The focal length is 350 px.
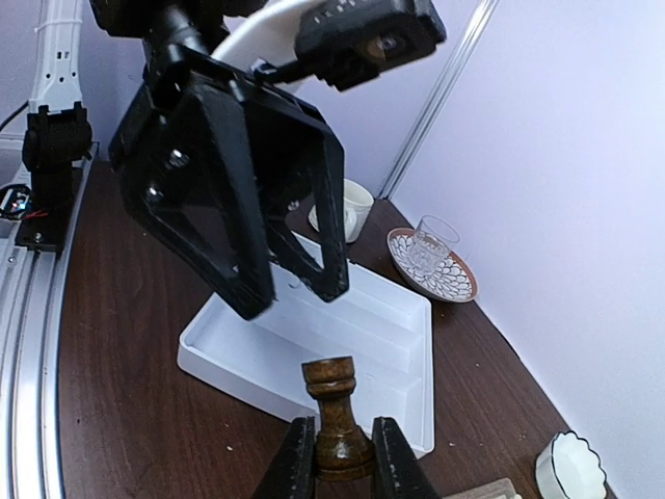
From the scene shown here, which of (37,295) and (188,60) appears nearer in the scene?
(188,60)

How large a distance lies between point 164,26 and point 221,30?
0.035 metres

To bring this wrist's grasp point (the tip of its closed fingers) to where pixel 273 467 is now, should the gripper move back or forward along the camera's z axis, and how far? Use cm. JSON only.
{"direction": "back", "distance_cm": 2.5}

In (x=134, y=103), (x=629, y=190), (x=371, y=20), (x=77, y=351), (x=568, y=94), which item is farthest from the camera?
(x=568, y=94)

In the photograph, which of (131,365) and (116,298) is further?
(116,298)

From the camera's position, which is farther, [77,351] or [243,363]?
[243,363]

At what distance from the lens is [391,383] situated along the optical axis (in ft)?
1.375

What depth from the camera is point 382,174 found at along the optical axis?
93.4cm

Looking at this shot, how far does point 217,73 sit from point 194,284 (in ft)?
1.114

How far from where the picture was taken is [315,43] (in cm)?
11.2

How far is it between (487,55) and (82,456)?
99.2cm

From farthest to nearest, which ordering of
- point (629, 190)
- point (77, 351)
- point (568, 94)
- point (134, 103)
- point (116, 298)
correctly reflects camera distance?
point (568, 94)
point (629, 190)
point (116, 298)
point (77, 351)
point (134, 103)

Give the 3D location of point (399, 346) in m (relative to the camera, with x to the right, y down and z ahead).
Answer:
(0.087, 0.141, 0.480)

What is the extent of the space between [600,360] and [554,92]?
0.528 meters

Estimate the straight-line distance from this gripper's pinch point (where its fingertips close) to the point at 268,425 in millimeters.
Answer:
262

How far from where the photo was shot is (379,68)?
0.130m

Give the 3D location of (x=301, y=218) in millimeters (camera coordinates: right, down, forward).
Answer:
(-66, -51, 652)

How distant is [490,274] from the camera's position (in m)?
0.697

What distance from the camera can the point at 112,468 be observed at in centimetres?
20.9

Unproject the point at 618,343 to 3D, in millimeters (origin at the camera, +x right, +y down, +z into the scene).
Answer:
(488, 169, 461)

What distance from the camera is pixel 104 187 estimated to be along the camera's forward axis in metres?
0.471

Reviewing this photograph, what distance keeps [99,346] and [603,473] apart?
2.272 feet

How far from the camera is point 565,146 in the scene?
22.36 inches

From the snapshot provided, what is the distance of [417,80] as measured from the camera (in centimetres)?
78.0

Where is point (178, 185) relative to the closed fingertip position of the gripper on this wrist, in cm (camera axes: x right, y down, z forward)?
(-6.5, -7.9, 3.8)

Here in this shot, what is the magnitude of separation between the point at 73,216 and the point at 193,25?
38.5 cm

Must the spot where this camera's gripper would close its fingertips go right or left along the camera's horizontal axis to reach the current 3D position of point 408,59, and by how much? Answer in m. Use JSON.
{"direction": "right", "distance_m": 0.027}
